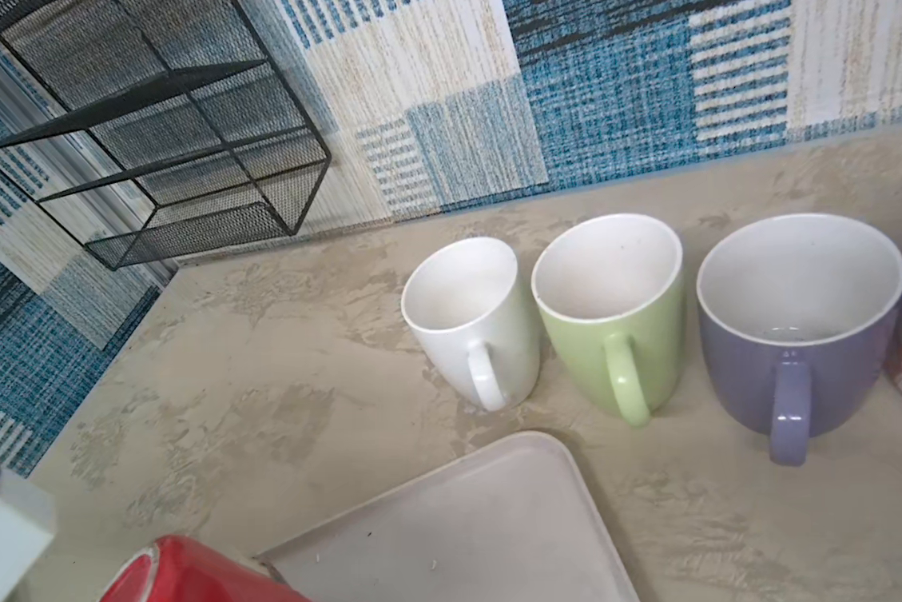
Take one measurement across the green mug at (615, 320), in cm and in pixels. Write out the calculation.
Actual span: about 7.4 cm
Endpoints: (543, 320), (683, 320)
Apparent span = 683 - 543 = 140 px
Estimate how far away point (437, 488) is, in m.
0.386
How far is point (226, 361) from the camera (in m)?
0.617
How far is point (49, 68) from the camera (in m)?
0.657
